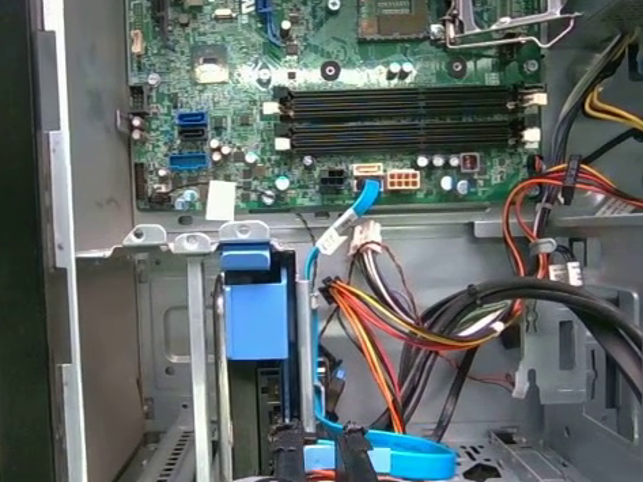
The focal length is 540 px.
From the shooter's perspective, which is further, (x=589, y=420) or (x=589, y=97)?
(x=589, y=97)

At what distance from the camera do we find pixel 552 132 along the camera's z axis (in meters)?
0.34

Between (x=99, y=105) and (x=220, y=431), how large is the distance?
0.577ft

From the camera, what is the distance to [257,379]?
190mm

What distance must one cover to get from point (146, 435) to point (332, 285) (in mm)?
154

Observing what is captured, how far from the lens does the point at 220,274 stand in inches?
7.52

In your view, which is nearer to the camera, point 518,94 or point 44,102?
point 44,102

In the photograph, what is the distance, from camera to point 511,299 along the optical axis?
0.930 ft

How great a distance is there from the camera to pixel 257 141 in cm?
32.4

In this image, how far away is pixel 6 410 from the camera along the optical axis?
16.3cm

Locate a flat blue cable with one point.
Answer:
[393, 451]

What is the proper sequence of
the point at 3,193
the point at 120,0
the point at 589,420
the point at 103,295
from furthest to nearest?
the point at 120,0 > the point at 589,420 > the point at 103,295 > the point at 3,193

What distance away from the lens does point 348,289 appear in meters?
0.29

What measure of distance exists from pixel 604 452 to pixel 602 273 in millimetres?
92

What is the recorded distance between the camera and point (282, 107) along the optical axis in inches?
12.19

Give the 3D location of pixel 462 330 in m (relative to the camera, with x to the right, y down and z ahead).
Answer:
(0.081, 0.052, 0.314)

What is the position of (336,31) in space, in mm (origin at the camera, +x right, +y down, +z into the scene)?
(8, -125, 327)

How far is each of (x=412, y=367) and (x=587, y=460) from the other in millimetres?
108
